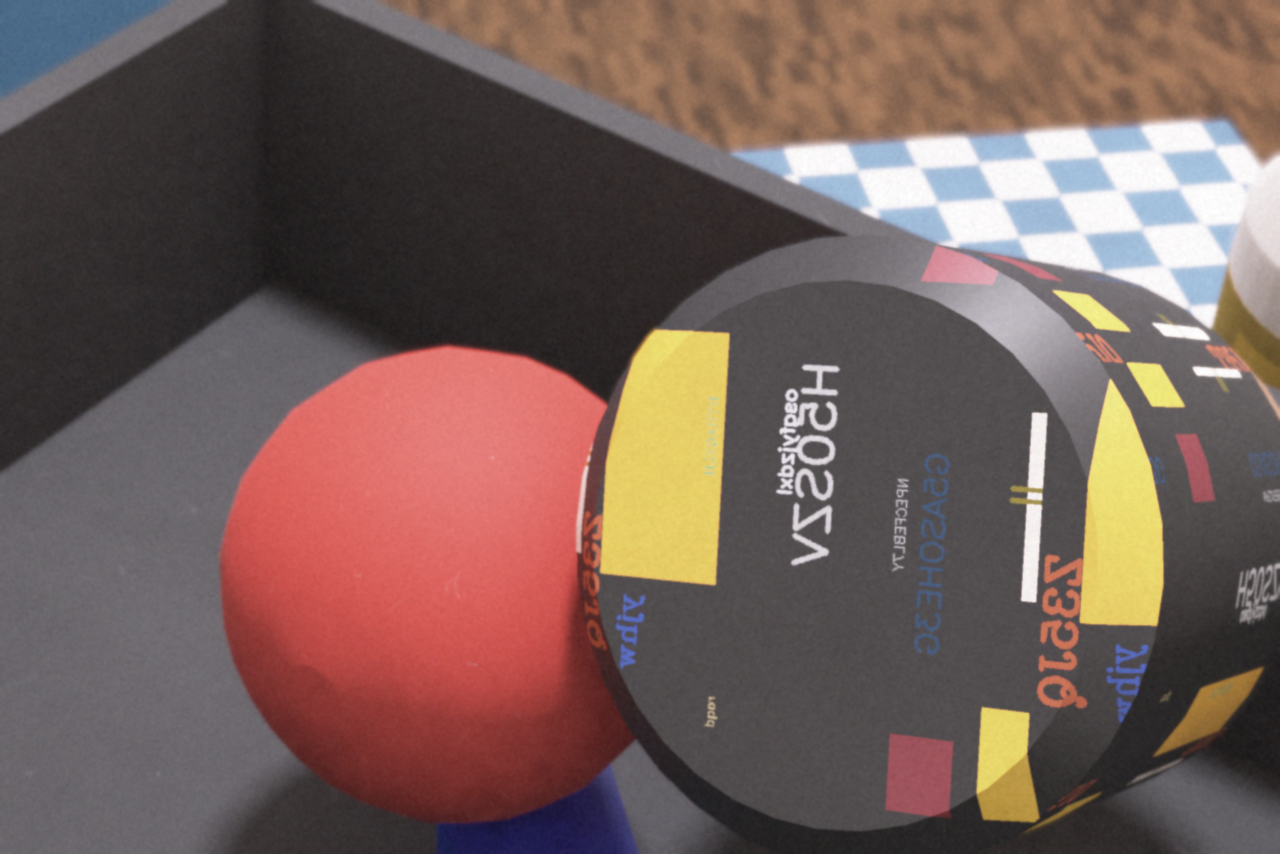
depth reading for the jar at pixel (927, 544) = 30.4 cm
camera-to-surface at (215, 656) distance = 44.3 cm
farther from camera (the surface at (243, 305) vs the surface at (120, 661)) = the surface at (243, 305)
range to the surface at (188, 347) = 50.9 cm
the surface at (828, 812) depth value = 31.1 cm
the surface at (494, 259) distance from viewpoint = 48.5 cm
